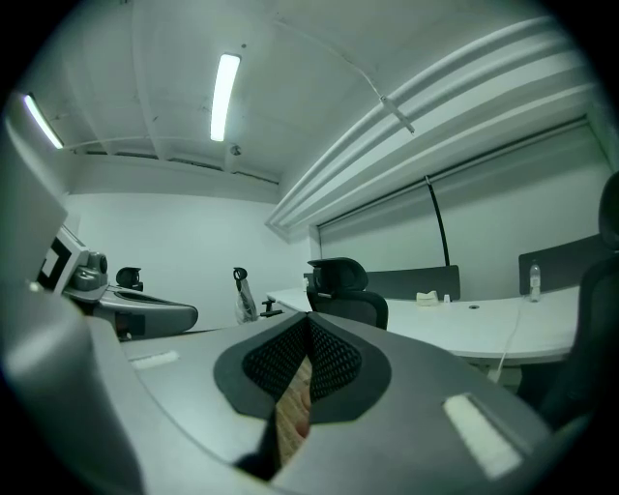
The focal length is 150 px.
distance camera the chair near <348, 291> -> About 0.576 meters
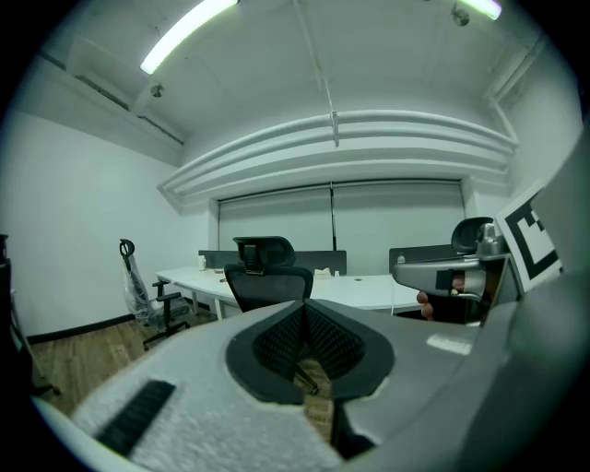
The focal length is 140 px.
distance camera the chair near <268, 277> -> About 0.649 meters
